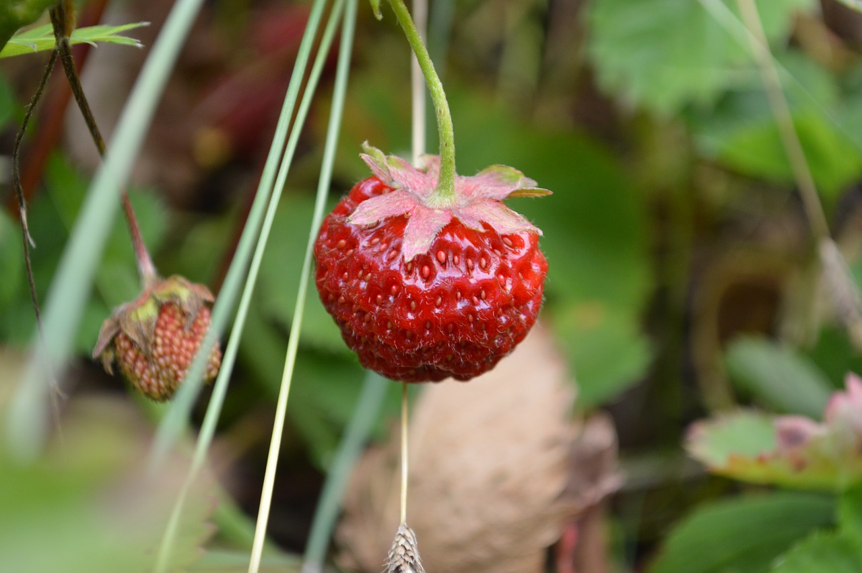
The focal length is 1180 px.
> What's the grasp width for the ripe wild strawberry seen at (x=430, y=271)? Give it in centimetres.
Around 1.5 centimetres.
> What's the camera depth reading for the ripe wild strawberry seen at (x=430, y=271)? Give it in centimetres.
Around 7.6 centimetres.
